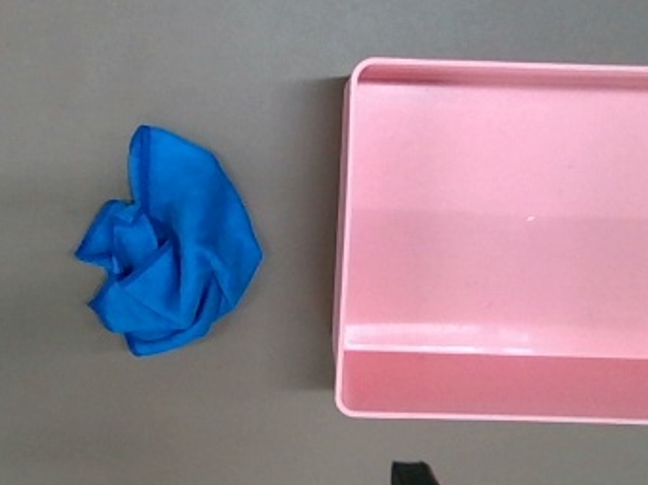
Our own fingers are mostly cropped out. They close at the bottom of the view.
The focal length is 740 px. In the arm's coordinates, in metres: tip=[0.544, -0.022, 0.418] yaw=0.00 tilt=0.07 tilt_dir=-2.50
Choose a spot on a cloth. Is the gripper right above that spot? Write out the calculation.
Cloth: at (177, 250)
Spot straight below the gripper: (231, 204)
Error right in the picture ≈ -0.041 m
Error up in the picture ≈ -0.031 m
Picture right, in the arm's axes = (cos(yaw), sin(yaw)) = (cos(0.00), sin(0.00)) = (1.000, 0.000)
Picture up, in the arm's axes = (-sin(yaw), cos(yaw)) = (0.000, 1.000)
Move = error right * picture right + error up * picture up = -0.041 * (1.000, 0.000) + (-0.031) * (0.000, 1.000) = (-0.041, -0.031) m
New position = tip + move = (0.544, -0.022) + (-0.041, -0.031) = (0.503, -0.053) m
Distance to move = sqrt((-0.041)^2 + (-0.031)^2) = 0.051 m
Lined up (within 0.02 m)? 0.051 >= 0.02, so no
